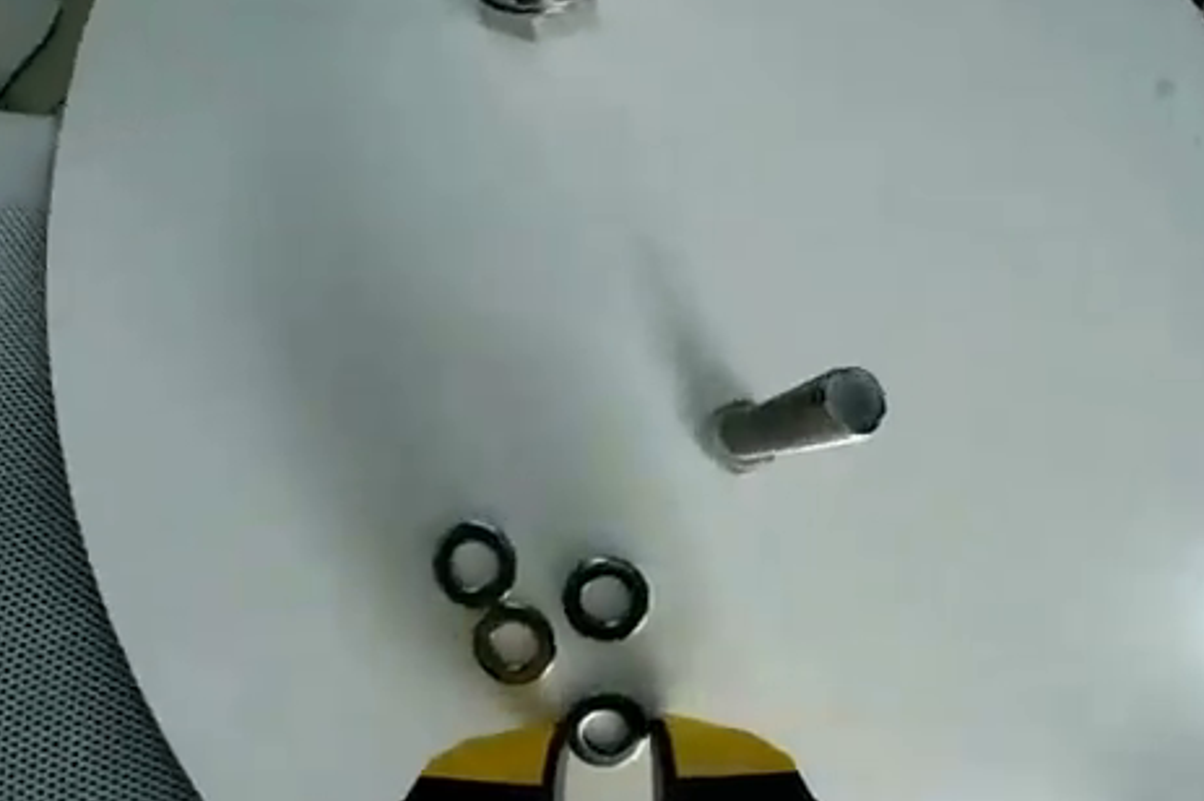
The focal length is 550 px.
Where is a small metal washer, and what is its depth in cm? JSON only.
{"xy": [508, 615], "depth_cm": 12.0}
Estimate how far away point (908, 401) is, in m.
0.121
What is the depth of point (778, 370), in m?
0.121
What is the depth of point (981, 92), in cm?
12.0
